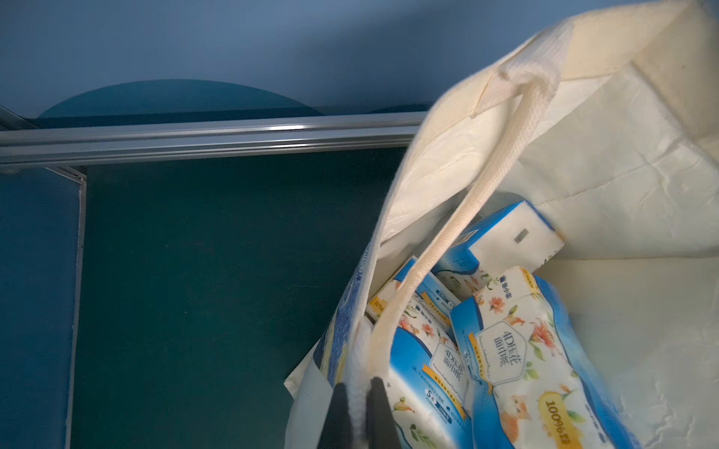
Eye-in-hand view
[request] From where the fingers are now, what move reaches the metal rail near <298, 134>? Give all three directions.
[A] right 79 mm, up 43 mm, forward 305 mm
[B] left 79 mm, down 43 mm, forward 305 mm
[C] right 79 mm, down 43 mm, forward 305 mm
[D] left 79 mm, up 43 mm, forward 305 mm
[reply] [D]
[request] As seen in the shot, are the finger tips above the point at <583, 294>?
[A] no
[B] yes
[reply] [A]
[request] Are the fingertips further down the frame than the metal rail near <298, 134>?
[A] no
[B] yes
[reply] [B]
